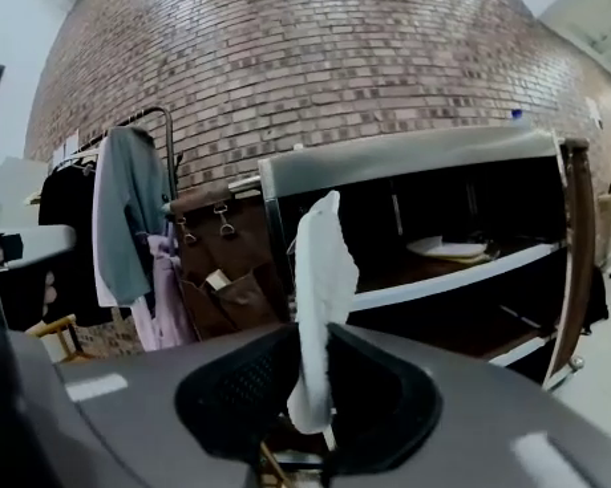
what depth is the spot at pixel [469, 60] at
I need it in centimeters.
Close to 63.7 centimeters.
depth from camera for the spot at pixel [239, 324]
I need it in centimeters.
It's 40.5 centimeters away.
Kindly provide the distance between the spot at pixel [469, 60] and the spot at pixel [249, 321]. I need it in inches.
Straight line: 62.4 inches.
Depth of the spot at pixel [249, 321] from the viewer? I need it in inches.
Maybe 15.8 inches.
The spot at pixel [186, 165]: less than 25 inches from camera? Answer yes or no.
No.
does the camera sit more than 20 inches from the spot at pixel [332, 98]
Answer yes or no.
Yes.
